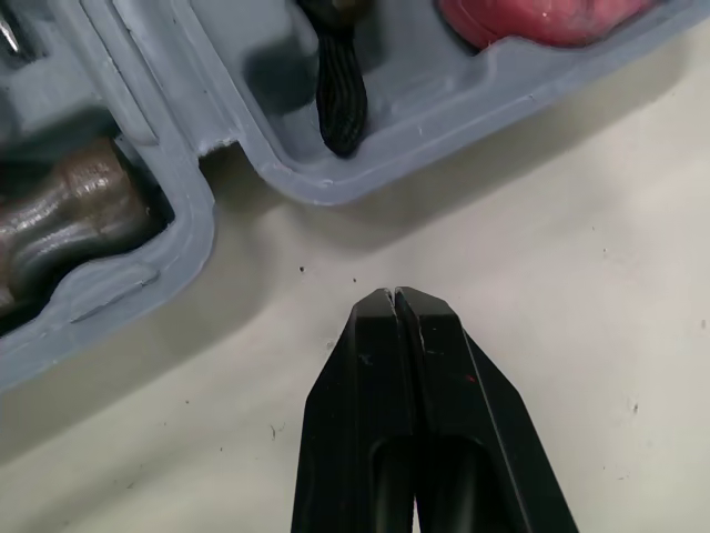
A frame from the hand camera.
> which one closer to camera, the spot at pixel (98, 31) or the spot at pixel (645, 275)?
spot at pixel (98, 31)
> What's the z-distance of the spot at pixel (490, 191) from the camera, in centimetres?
10.7
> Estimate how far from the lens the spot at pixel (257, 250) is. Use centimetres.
10.1
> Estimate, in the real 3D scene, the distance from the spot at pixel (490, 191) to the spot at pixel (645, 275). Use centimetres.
4.7
